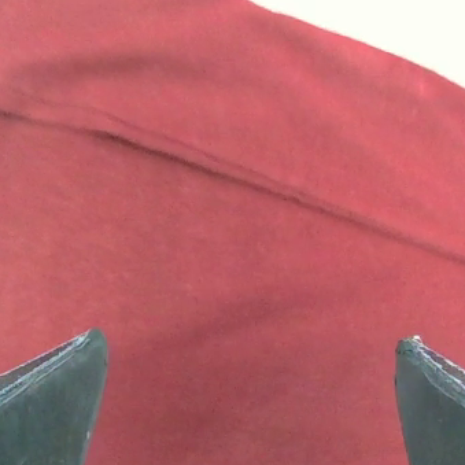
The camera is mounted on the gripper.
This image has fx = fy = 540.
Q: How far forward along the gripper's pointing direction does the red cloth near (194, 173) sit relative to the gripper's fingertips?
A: ~16 centimeters
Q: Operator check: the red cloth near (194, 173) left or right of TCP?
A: left
